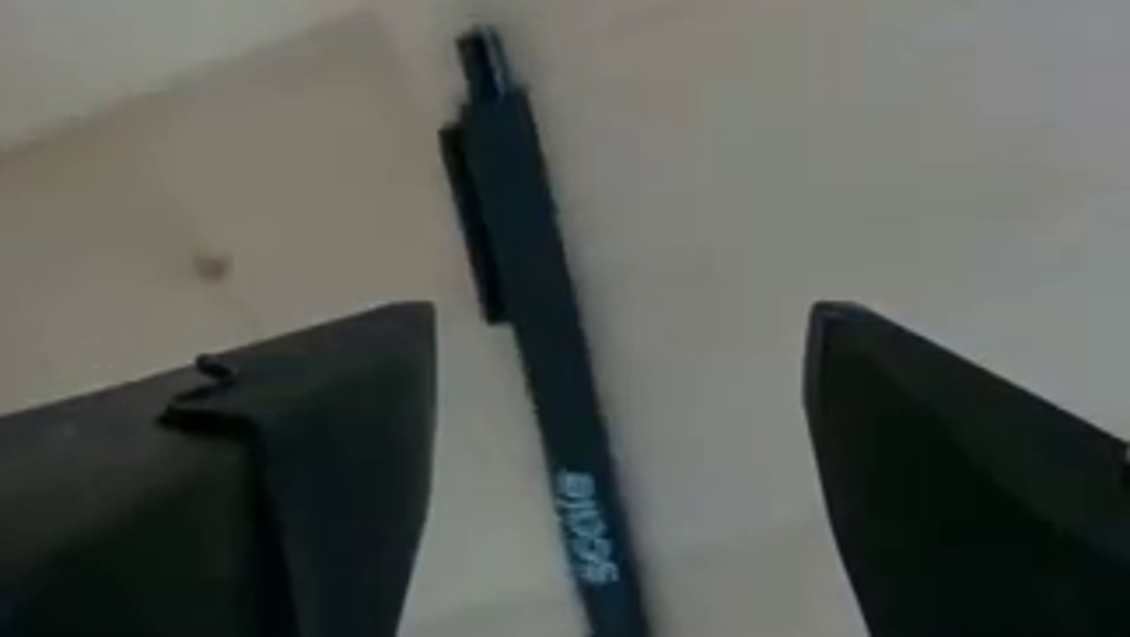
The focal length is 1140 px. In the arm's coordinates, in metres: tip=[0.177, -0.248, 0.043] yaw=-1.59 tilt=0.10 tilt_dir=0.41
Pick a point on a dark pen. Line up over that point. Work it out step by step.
Dark pen: at (544, 355)
Where the gripper would land: (571, 197)
Error right in the image ≈ -0.004 m
Error up in the image ≈ -0.023 m
Image right, in the arm's axes = (cos(yaw), sin(yaw)) = (cos(-1.59), sin(-1.59)) = (-0.019, -1.000)
Image up, in the arm's axes = (-sin(yaw), cos(yaw)) = (1.000, -0.019)
Move = error right × image right + error up × image up = -0.004 × (-0.019, -1.000) + (-0.023) × (1.000, -0.019) = (-0.023, 0.004) m
Goal = tip + move = (0.177, -0.248) + (-0.023, 0.004) = (0.154, -0.244) m
Length of the move = √((-0.023)² + 0.004²) = 0.023 m
Already lined up (within 0.02 m)? 0.023 ≥ 0.02, so no
